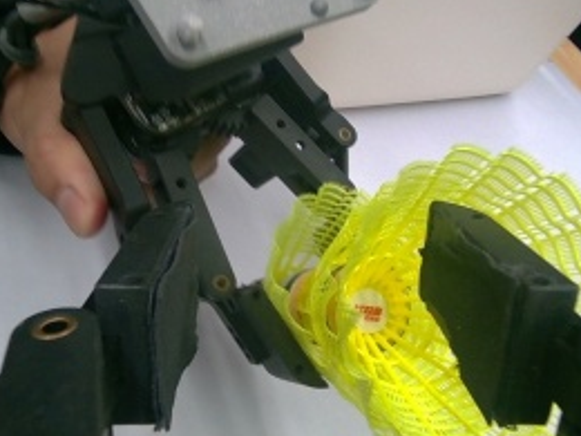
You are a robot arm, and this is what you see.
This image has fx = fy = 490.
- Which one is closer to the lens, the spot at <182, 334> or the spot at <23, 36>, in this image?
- The spot at <182, 334>.
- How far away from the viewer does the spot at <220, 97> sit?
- 157mm.
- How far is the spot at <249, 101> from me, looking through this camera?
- 169mm.
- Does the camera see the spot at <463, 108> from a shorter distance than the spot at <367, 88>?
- No.
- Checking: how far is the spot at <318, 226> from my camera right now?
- 156mm.
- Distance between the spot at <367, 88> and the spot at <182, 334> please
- 274mm.
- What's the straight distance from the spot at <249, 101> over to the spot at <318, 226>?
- 51mm.
